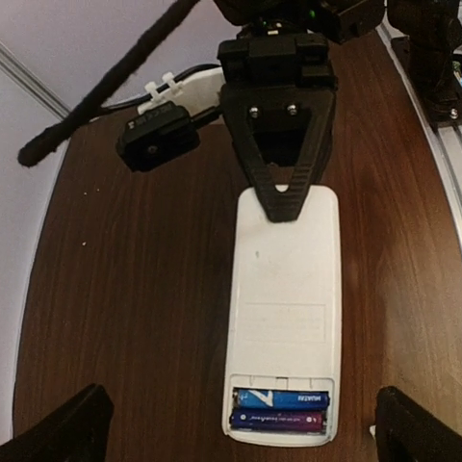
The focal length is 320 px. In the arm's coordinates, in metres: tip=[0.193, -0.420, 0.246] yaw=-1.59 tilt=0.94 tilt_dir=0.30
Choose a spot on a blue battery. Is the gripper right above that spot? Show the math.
Blue battery: pixel (278, 399)
Where the gripper would land: (283, 402)
Error right in the image ≈ -0.002 m
Error up in the image ≈ 0.001 m
Image right, in the arm's axes = (cos(yaw), sin(yaw)) = (cos(-1.59), sin(-1.59)) = (-0.019, -1.000)
Image up, in the arm's axes = (-sin(yaw), cos(yaw)) = (1.000, -0.019)
Move = error right * image right + error up * image up = -0.002 * (-0.019, -1.000) + 0.001 * (1.000, -0.019) = (0.001, 0.002) m
New position = tip + move = (0.193, -0.420) + (0.001, 0.002) = (0.194, -0.418) m
Distance to move = sqrt(0.001^2 + 0.002^2) = 0.002 m
Lined up (within 0.02 m)? 0.002 < 0.02, so yes
